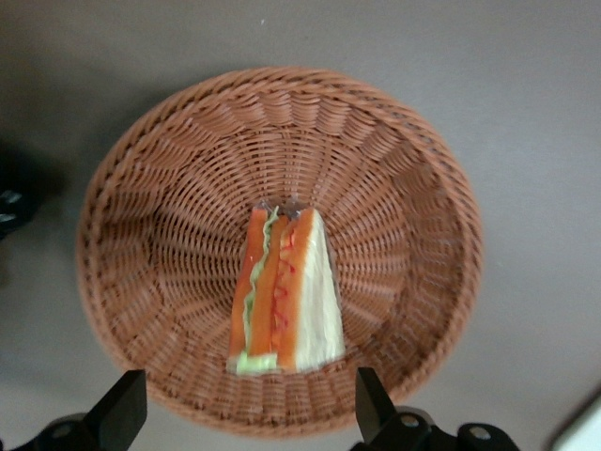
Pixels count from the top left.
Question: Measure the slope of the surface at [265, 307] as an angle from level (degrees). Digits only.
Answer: 49

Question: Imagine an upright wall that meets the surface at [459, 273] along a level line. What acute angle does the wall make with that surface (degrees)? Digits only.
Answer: 43

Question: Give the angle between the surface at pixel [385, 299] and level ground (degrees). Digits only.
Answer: 4

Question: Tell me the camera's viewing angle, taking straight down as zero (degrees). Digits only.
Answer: 16

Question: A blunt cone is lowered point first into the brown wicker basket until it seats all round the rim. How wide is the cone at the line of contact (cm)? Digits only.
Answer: 26.4

